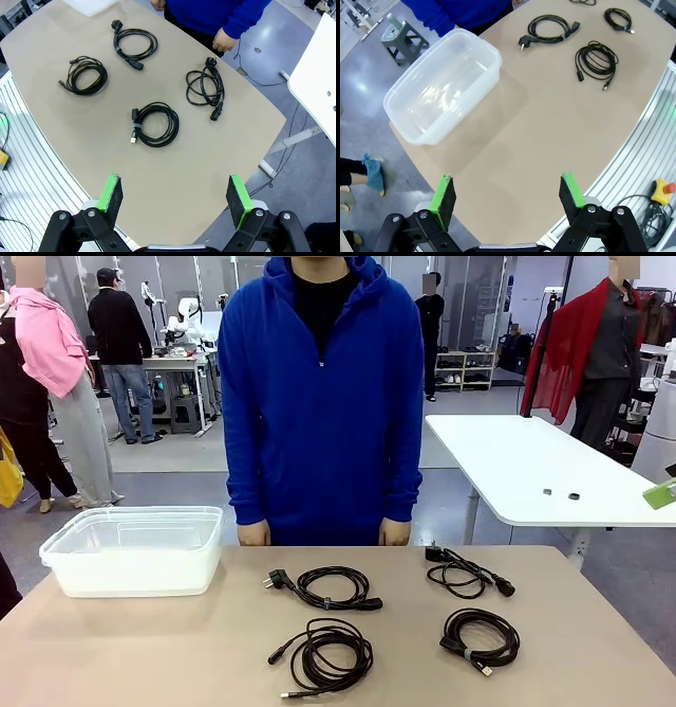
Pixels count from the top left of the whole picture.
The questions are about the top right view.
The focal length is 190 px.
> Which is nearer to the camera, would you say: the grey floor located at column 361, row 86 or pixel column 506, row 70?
Pixel column 506, row 70
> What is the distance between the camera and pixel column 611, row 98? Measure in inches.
20.3 in
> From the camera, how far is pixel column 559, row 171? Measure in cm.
47.8 cm
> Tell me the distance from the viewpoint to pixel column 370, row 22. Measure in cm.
210.4 cm
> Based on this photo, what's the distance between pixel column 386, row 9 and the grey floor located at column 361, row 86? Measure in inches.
61.1 in
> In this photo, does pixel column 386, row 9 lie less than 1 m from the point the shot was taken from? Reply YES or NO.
NO
